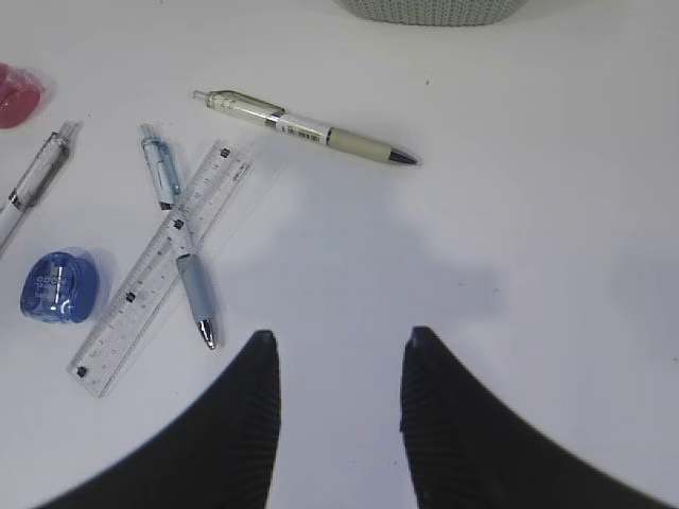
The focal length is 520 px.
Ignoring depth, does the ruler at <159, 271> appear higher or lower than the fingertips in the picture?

higher

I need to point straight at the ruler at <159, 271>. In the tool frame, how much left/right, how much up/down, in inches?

left by 3.9, then down by 2.9

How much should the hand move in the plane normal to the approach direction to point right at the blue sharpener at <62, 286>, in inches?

left by 6.0, then down by 3.0

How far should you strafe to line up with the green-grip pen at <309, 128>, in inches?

left by 0.5

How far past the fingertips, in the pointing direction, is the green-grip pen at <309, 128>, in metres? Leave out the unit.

0.212

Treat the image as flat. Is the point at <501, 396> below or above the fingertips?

below

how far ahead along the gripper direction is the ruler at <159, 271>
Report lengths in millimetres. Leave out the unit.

173

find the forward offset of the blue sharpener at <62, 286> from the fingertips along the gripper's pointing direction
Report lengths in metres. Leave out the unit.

0.162

